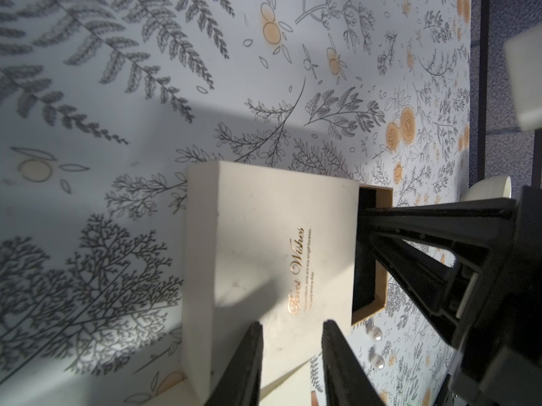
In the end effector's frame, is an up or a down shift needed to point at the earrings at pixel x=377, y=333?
It's down.
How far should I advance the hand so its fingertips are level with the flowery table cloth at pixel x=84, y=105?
Looks like 2.7 cm.
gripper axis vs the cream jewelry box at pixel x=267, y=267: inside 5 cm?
yes
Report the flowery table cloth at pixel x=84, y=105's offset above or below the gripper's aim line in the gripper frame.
It's 8.0 cm up in the gripper's frame.
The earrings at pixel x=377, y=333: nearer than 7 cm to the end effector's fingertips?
no
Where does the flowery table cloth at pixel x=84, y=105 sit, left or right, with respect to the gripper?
The flowery table cloth at pixel x=84, y=105? left.
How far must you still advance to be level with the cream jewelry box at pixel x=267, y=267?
1.3 cm or so.
